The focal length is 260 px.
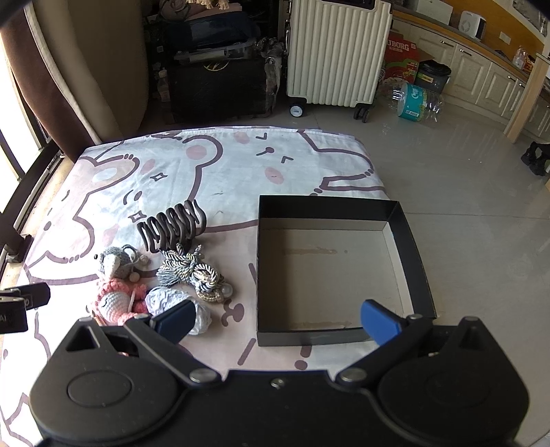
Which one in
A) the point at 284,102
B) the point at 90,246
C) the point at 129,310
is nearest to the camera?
the point at 129,310

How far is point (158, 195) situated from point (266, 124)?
0.59 meters

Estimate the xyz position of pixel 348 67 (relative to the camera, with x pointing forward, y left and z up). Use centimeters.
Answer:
(75.1, -24.8, 61.8)

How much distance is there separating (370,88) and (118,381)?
105.3 centimetres

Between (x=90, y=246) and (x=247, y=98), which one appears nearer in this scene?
(x=90, y=246)

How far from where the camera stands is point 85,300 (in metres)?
0.29

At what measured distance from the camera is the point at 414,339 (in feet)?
0.22

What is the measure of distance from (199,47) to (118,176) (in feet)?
2.04

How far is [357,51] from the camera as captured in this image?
69.3 centimetres

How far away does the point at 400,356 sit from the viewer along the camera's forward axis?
0.06 m

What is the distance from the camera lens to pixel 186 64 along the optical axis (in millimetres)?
696

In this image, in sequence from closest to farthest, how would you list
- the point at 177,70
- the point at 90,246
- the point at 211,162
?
the point at 90,246 → the point at 211,162 → the point at 177,70

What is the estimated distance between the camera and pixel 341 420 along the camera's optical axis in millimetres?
42

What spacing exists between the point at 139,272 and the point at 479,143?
5.020 ft

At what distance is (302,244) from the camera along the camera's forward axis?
1.191 feet

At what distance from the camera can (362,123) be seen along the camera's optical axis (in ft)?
3.01

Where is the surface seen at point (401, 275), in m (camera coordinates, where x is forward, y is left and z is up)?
(0.329, -0.170, -0.050)

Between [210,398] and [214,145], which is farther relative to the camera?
[214,145]

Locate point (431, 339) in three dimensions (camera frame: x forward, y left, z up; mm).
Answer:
(75, -54, -36)

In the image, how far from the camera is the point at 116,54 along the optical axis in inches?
19.27

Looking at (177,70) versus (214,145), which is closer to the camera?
(214,145)

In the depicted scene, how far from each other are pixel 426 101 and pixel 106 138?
3.932 ft

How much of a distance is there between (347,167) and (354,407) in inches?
18.94
